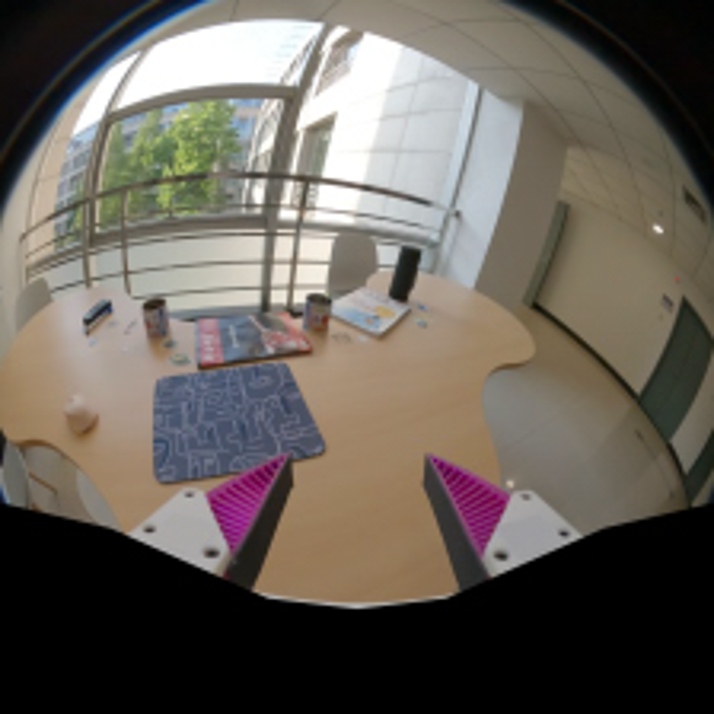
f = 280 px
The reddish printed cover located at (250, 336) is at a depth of 661 millimetres.
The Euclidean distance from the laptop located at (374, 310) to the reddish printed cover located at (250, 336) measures 417 millimetres.
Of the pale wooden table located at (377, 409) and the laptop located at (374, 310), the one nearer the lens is the pale wooden table.
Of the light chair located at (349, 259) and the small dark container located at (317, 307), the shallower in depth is the small dark container.
